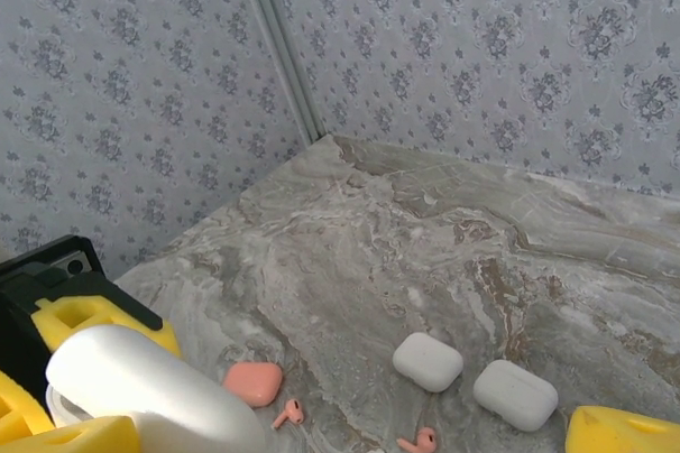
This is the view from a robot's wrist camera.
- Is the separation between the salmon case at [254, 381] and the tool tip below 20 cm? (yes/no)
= no
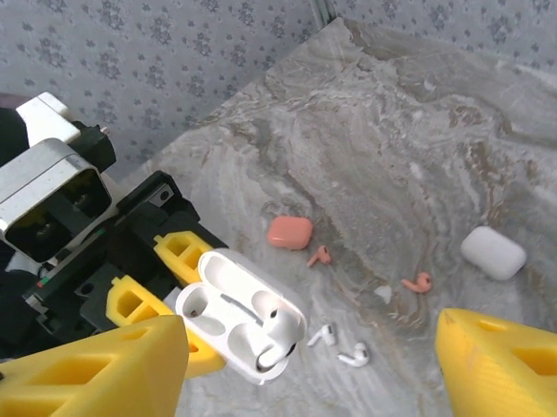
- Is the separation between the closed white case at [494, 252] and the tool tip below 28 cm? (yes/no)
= no
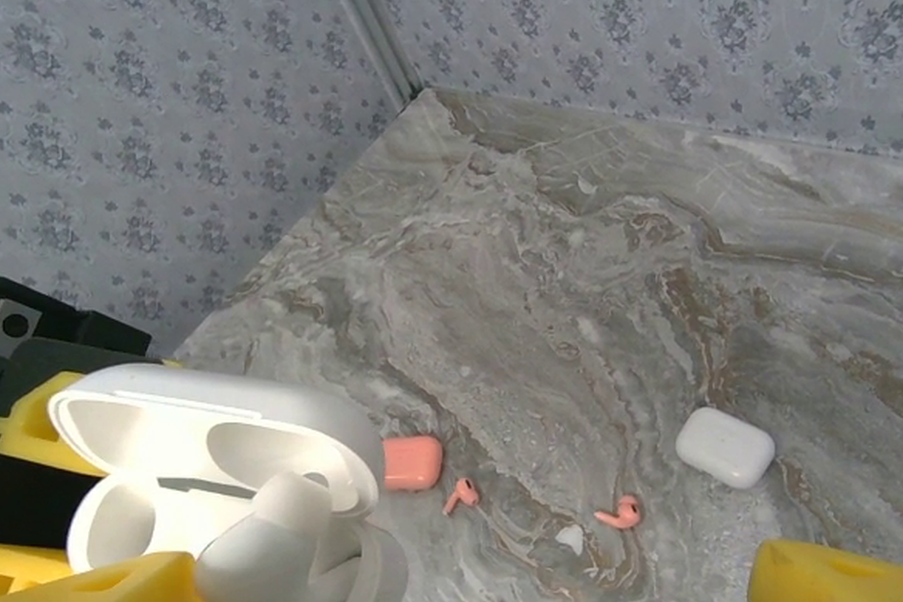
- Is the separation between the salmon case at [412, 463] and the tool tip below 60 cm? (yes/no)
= yes
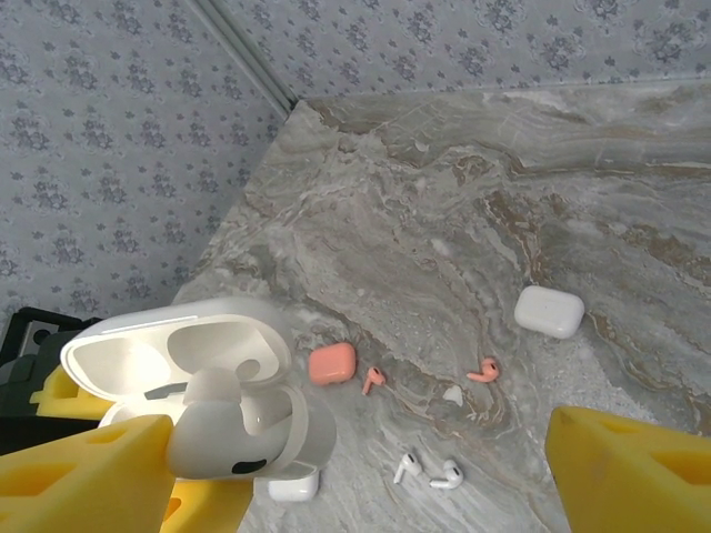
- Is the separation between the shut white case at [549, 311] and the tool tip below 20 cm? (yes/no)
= no
